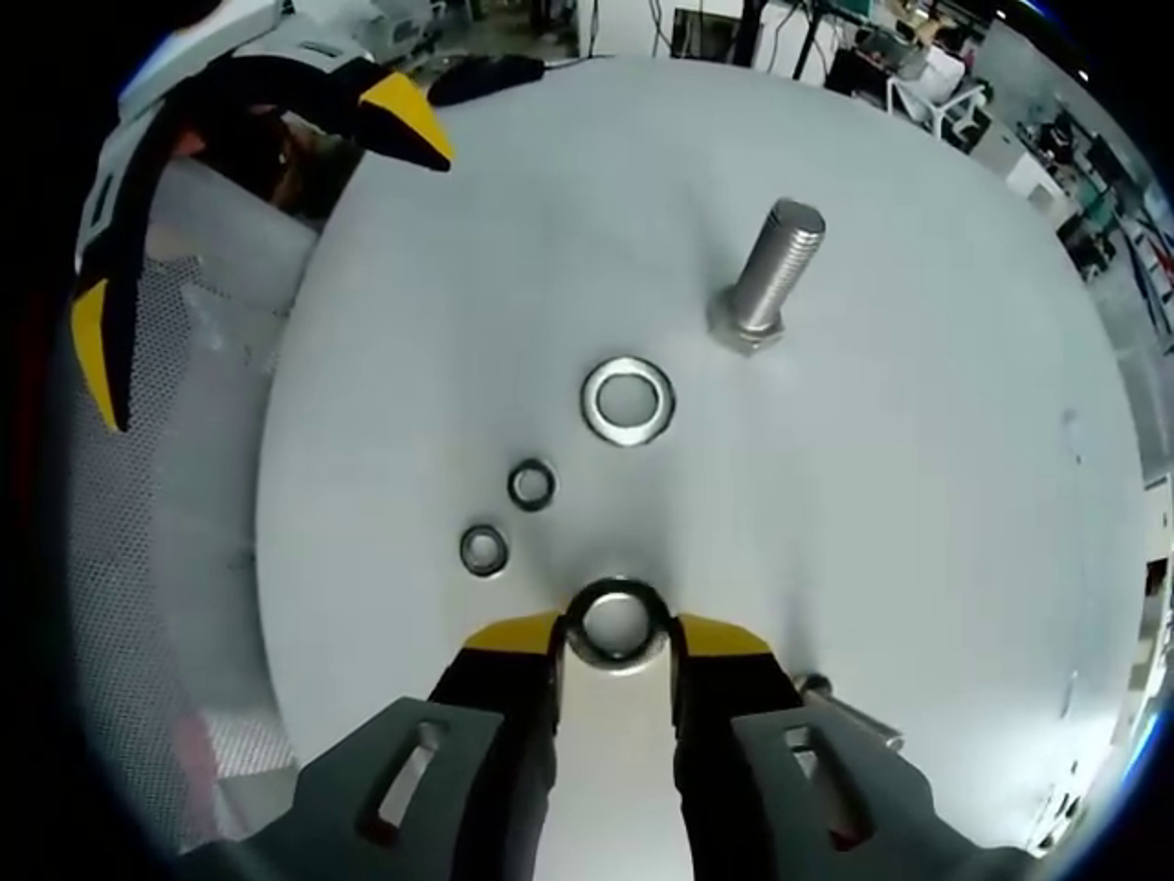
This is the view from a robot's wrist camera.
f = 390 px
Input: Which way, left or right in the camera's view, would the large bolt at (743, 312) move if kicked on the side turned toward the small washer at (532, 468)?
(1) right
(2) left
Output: 1
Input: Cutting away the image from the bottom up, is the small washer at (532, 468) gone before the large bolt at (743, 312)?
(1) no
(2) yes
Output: 2
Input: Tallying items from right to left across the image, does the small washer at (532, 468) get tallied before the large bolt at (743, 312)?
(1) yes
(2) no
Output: 2
